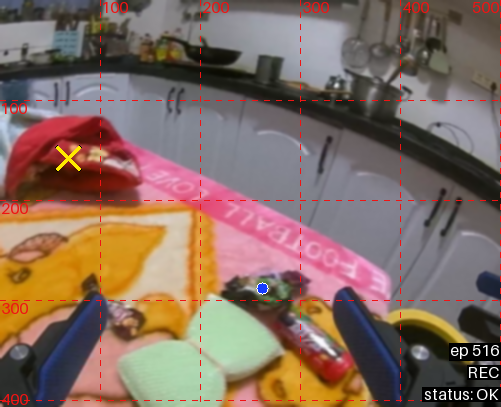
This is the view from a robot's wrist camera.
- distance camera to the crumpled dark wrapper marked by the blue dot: 285 mm
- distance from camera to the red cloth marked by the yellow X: 327 mm
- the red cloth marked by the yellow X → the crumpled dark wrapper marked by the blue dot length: 313 mm
